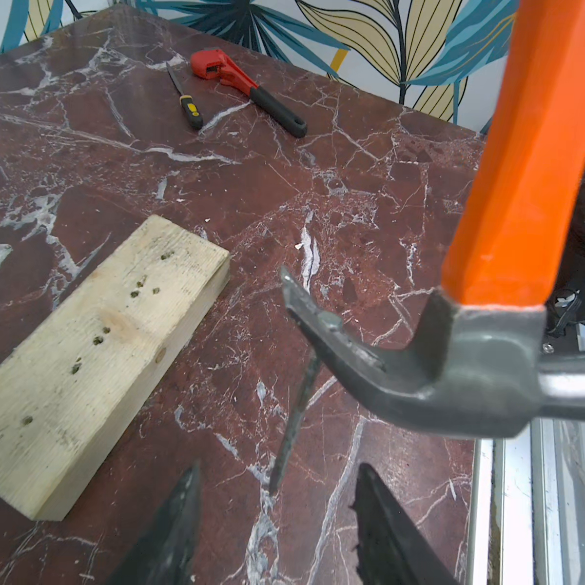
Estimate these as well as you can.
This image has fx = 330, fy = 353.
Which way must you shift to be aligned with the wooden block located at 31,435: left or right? Left.
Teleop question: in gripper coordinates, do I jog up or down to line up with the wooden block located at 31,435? Down.
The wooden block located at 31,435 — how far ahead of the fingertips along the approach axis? Approximately 3 inches.
